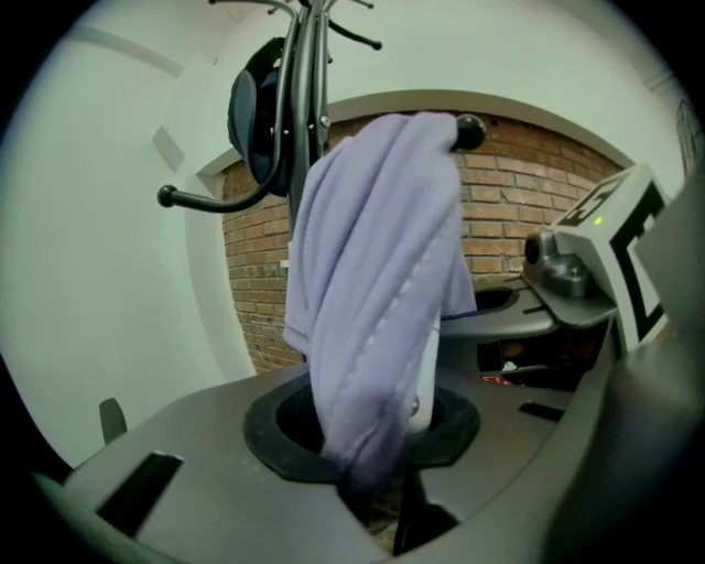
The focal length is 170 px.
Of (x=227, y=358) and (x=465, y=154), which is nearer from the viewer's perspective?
(x=465, y=154)

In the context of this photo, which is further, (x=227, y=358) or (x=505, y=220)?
(x=227, y=358)

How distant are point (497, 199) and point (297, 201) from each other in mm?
614

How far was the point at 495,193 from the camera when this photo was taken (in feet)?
1.350

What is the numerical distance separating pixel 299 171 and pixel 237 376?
3.490 ft

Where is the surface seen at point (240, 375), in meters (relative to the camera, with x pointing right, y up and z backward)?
(-0.645, -0.540, -0.753)

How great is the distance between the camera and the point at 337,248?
0.069 m

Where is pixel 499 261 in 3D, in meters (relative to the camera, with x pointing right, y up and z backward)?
(0.478, 0.059, -0.449)

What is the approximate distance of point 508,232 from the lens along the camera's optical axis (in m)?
0.424

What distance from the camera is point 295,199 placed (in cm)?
13.7

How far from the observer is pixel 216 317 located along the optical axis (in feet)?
2.200

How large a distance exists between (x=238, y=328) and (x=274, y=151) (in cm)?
95.8

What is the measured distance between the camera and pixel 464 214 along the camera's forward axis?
45.4cm

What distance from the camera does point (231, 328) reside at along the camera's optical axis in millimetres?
747

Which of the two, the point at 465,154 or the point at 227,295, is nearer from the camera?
the point at 465,154

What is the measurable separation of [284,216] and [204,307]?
22.56 inches

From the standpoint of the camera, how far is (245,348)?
0.808 metres

